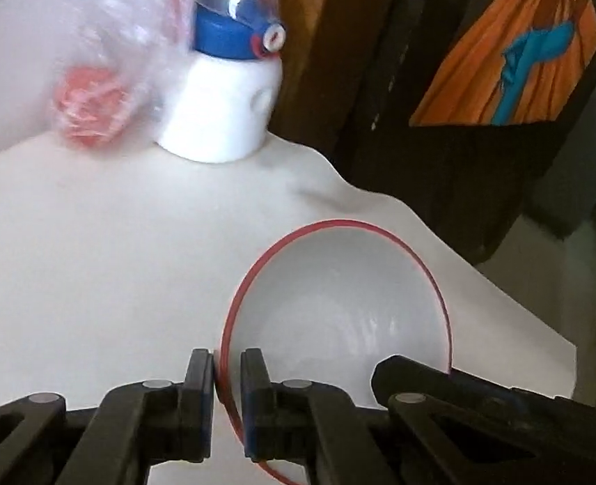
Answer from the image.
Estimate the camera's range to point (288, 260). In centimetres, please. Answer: 16.2 cm
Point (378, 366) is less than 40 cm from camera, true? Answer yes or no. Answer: Yes
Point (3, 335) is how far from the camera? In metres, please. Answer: 0.270 m
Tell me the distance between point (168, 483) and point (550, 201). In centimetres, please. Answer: 183.7 cm
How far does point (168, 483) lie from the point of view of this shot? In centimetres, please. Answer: 24.5 cm
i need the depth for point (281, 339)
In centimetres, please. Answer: 16.6 cm
